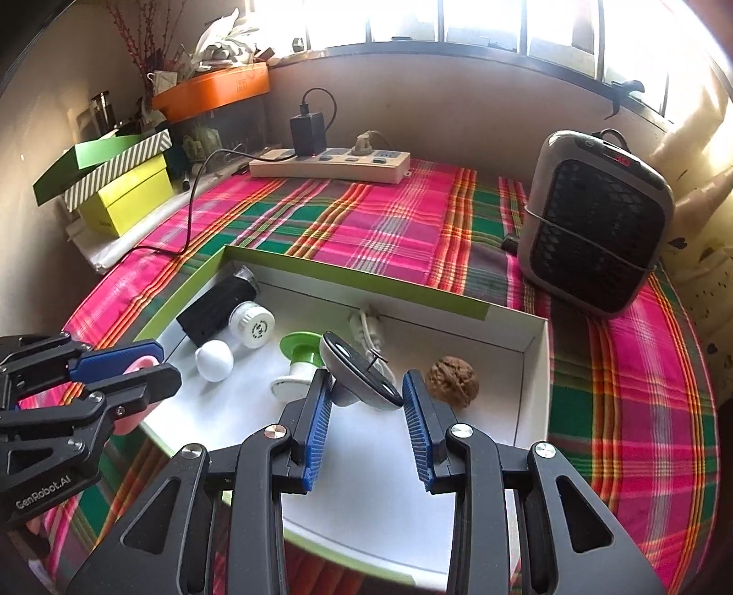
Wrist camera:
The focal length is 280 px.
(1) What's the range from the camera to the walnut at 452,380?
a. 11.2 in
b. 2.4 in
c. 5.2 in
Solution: c. 5.2 in
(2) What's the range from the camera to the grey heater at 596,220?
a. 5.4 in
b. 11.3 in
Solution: a. 5.4 in
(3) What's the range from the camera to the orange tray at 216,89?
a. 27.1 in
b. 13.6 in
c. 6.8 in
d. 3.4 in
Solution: b. 13.6 in
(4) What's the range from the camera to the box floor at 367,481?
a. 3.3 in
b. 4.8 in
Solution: b. 4.8 in
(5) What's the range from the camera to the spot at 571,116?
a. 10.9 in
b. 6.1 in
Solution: a. 10.9 in
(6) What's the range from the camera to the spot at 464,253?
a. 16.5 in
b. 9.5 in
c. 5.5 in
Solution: b. 9.5 in
